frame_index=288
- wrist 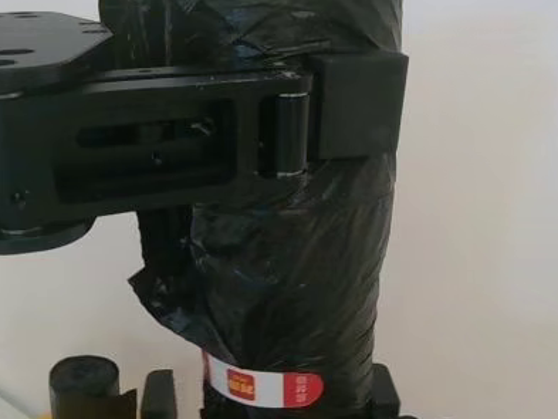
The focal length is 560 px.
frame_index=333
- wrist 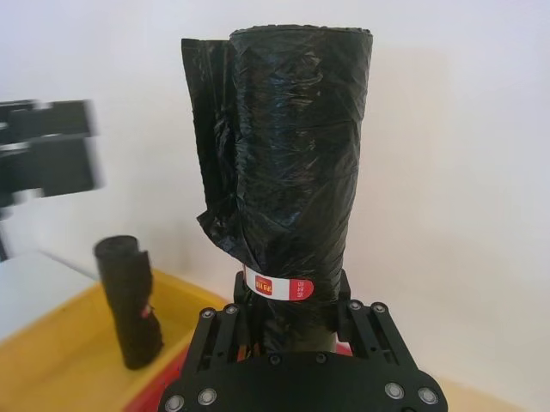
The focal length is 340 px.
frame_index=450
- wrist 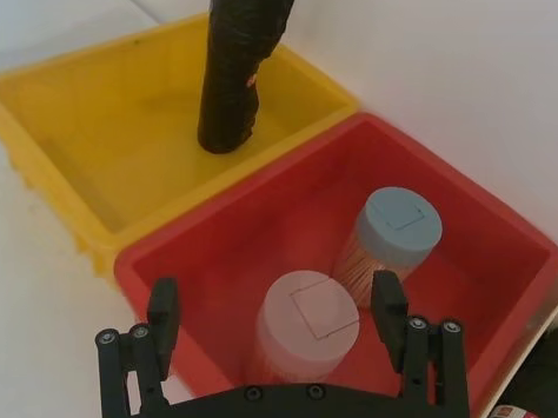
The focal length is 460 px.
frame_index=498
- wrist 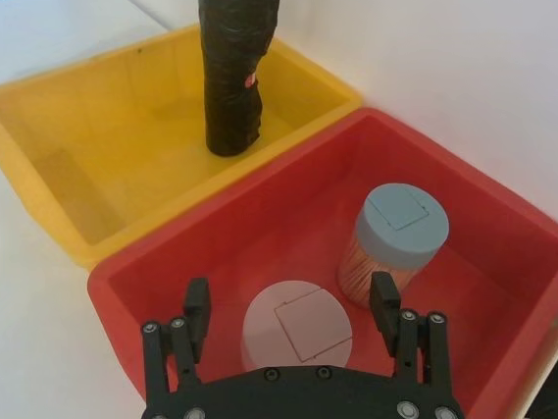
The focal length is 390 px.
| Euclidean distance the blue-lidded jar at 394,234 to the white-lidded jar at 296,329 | 8 cm. |
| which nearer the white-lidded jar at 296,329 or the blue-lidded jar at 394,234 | The white-lidded jar. |
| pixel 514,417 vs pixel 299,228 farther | Pixel 299,228. |
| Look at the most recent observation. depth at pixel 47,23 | 49 cm. |
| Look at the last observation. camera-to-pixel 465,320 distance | 28 cm. |
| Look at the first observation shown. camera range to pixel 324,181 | 12 cm. |
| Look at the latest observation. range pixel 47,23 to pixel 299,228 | 45 cm. |
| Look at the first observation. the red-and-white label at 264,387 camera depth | 14 cm. |
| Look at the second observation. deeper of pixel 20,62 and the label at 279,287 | Pixel 20,62. |
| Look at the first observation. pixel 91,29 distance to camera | 12 cm. |
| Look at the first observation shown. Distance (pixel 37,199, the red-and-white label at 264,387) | 7 cm. |
